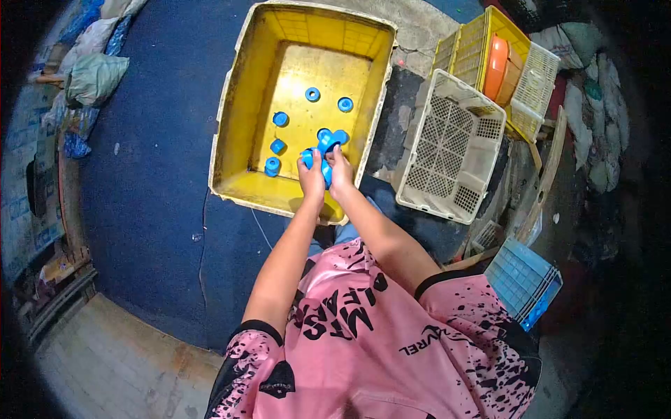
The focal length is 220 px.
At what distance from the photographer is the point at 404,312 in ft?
0.810

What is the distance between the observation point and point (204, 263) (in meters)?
1.507

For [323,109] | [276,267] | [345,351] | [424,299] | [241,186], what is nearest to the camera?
[345,351]

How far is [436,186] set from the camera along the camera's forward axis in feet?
2.672

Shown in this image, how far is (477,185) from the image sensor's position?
0.690 meters

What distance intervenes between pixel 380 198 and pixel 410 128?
668 mm

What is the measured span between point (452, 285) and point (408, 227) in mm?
1234

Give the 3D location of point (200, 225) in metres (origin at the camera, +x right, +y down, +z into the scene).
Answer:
(-0.933, 0.105, 1.359)

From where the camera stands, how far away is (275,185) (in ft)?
2.502

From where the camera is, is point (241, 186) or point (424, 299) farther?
point (241, 186)

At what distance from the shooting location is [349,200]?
1.575 feet

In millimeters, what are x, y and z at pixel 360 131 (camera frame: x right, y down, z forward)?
(123, -304, 776)

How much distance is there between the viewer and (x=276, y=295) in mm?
349

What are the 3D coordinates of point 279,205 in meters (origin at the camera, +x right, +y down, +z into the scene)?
(-0.144, -0.014, 0.614)

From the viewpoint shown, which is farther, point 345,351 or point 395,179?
point 395,179

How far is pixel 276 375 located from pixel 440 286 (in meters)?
0.265

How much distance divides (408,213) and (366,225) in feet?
3.341

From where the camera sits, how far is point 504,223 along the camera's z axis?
1.517 m

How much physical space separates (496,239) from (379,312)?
166.9 centimetres

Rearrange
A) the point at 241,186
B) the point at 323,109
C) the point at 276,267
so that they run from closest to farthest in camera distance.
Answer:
the point at 276,267
the point at 241,186
the point at 323,109

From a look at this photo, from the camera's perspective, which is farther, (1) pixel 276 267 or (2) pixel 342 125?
(2) pixel 342 125

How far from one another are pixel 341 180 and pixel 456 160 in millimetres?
597

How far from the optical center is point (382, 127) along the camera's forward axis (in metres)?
0.746
